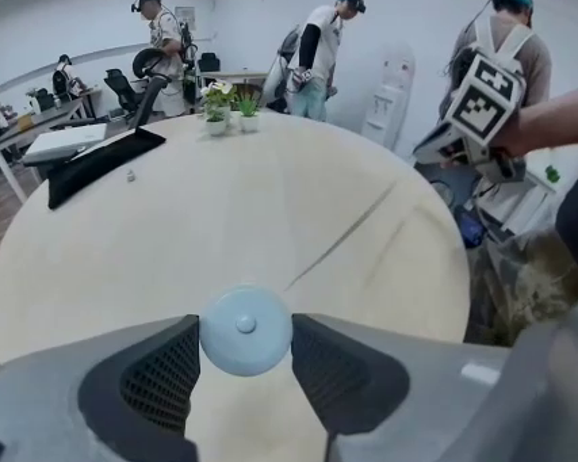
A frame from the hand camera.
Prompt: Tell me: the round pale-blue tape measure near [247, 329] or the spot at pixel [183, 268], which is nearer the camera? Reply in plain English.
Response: I'd say the round pale-blue tape measure near [247, 329].

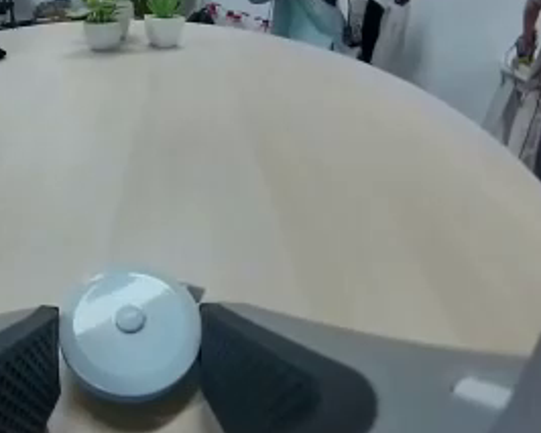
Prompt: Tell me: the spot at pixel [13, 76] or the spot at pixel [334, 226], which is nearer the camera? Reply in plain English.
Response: I'd say the spot at pixel [334, 226].

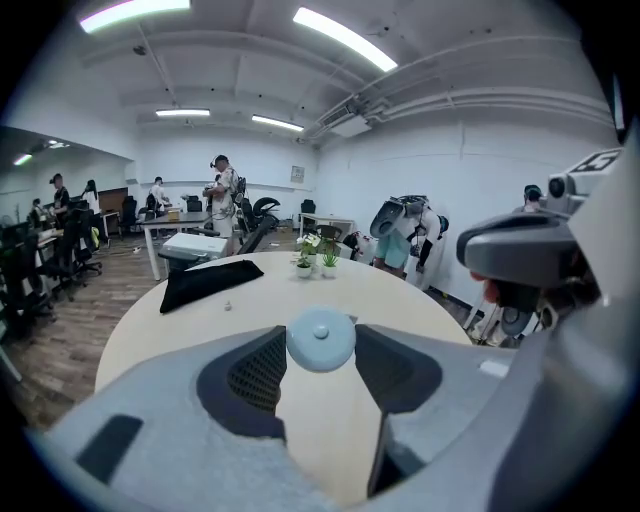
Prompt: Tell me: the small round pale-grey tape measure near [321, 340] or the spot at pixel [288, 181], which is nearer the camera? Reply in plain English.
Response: I'd say the small round pale-grey tape measure near [321, 340].

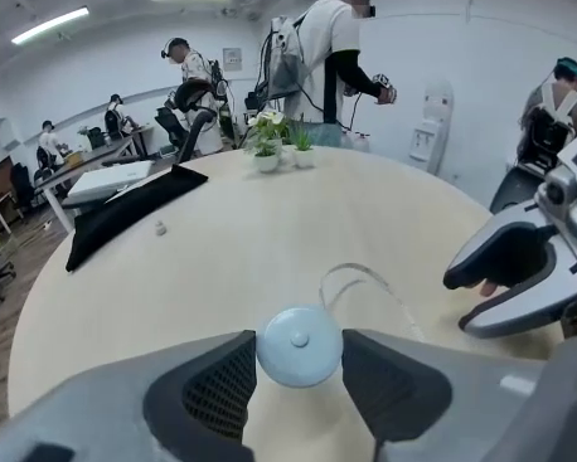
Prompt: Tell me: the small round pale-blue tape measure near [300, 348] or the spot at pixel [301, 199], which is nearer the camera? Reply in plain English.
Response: I'd say the small round pale-blue tape measure near [300, 348].

